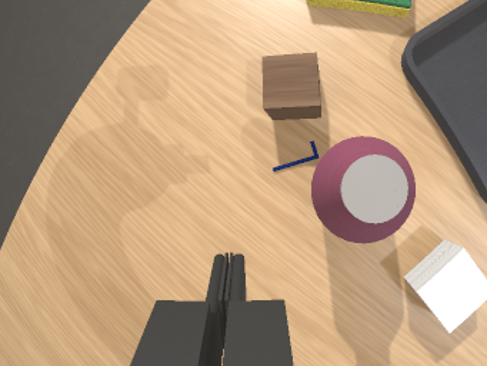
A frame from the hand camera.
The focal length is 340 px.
Tell me the horizontal and vertical moves to align the end effector with the bottle located at [363, 189]. (Unit: cm) Count right and down as positive.
=> (+5.6, -2.5)
Looking at the image, how far left or right of the fingertips is the cube located at [292, 86] (cm)? Count right as positive.
=> +4.0
How deep is the cube located at [292, 86] relative to the fingertips, in the gripper's pointing direction (cm)?
=> 16.7
How far ahead of your fingertips is the bottle located at [363, 189], counting only the way the gripper faces (cm)?
=> 2.8
I'd like the distance from the camera to the cube located at [450, 285]. (Unit: cm)
=> 22.0
Give the vertical distance between the gripper's pointing direction and the cube located at [292, 86] in the hand-mounted camera view. (Unit: cm) Count down as positive.
=> -6.8
What advance is still needed to bring the fingertips level with the hex key located at [300, 160] (cm)?
=> 18.9
